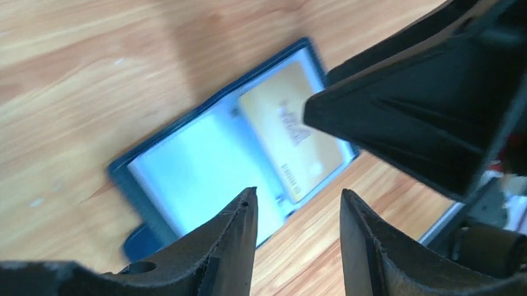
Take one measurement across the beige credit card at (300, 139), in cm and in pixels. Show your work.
True span ≈ 8.5 cm
Edge pixels: (267, 80), (323, 180)
Apparent span = √((323 − 267)² + (180 − 80)²) = 115 px
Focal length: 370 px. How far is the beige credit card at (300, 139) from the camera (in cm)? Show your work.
Depth = focal length × true span ÷ apparent span = 370 × 8.5 ÷ 115 = 27.3 cm
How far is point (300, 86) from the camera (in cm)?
26.2
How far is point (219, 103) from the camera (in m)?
0.226
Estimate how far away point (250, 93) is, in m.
0.238
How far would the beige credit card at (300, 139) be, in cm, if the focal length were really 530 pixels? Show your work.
Depth = focal length × true span ÷ apparent span = 530 × 8.5 ÷ 115 = 39.2 cm
